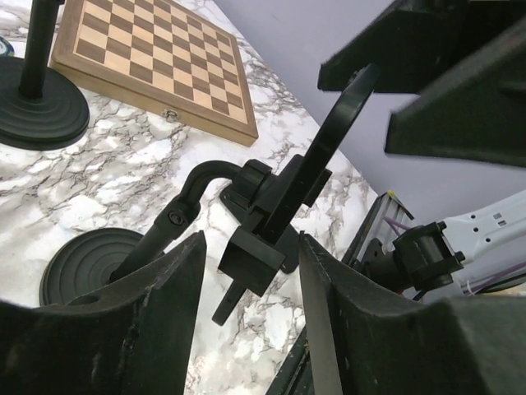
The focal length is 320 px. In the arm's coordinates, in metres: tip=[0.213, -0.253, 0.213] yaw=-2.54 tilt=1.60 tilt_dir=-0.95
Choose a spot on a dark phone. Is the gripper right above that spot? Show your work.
Dark phone: at (343, 122)
Where the gripper would land: (251, 242)
Error right in the image ≈ -0.002 m
Error up in the image ≈ 0.018 m
Image right, in the arm's axes = (cos(yaw), sin(yaw)) = (cos(-2.54), sin(-2.54)) = (-0.824, -0.566)
Image up, in the arm's axes = (-sin(yaw), cos(yaw)) = (0.566, -0.824)
Move = error right × image right + error up × image up = -0.002 × (-0.824, -0.566) + 0.018 × (0.566, -0.824) = (0.012, -0.014) m
New position = tip + move = (0.213, -0.253) + (0.012, -0.014) = (0.225, -0.267) m
Length of the move = √(0.012² + (-0.014)²) = 0.018 m
Lined up (within 0.02 m)? 0.018 < 0.02, so yes
